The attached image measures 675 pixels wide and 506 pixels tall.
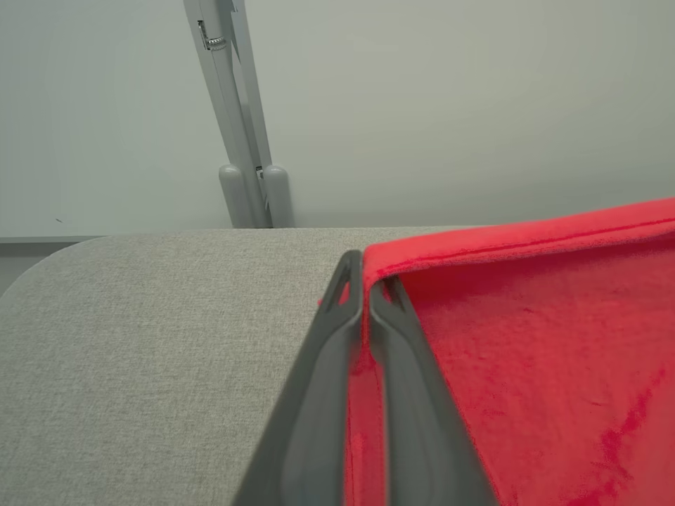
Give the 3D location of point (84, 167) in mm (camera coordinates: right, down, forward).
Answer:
(-373, -126, 514)

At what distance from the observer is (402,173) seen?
1.742 ft

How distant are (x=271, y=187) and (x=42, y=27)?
315 millimetres

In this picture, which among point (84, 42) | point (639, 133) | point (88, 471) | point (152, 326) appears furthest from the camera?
point (639, 133)

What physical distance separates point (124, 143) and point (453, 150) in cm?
47.1

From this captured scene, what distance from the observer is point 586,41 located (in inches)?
15.12

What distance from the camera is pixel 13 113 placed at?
1.450 ft

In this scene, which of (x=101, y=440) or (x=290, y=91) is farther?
(x=290, y=91)

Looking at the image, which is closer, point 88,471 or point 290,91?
point 88,471

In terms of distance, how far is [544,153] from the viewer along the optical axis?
0.502 metres

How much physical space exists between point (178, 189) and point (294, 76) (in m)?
0.268

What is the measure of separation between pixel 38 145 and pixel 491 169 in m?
0.660

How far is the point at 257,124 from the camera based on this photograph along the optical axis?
18.49 inches

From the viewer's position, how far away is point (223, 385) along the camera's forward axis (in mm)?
212

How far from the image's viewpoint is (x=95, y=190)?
0.546 meters

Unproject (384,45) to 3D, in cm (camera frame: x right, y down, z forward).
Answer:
(5.6, -24.4, 39.5)

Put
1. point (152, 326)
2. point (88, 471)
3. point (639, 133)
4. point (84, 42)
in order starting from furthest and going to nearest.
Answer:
point (639, 133) → point (84, 42) → point (152, 326) → point (88, 471)

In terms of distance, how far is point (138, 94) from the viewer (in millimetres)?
433

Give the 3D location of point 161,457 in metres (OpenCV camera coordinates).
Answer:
(-0.095, 0.111, 0.191)

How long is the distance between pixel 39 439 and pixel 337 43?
17.25 inches

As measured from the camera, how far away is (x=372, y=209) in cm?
58.4

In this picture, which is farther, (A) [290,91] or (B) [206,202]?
(B) [206,202]

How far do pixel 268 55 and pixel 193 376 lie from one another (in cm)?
36.2
